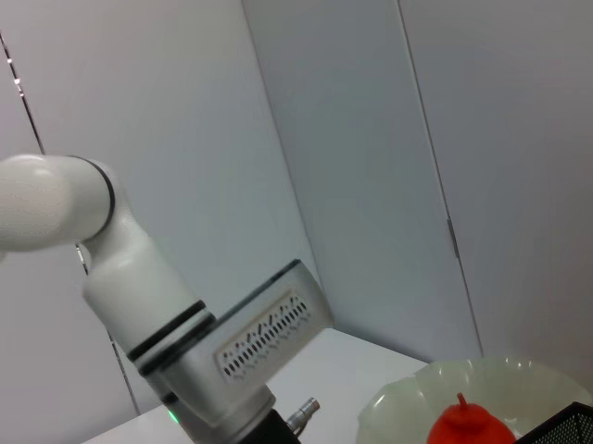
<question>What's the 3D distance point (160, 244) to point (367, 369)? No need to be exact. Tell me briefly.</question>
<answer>I'd say 372 mm.</answer>
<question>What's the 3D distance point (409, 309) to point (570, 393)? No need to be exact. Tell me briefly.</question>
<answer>I'd say 270 mm.</answer>
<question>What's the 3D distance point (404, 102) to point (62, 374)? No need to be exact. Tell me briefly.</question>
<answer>I'd say 620 mm.</answer>
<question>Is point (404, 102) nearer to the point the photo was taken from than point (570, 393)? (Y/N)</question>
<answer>N</answer>
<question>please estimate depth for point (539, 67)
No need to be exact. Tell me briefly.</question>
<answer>The camera is 476 mm from point (539, 67).</answer>
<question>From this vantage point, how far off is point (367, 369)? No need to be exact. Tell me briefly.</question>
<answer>I'd say 806 mm.</answer>
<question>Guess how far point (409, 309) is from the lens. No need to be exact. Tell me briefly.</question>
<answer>It's about 780 mm away.</answer>
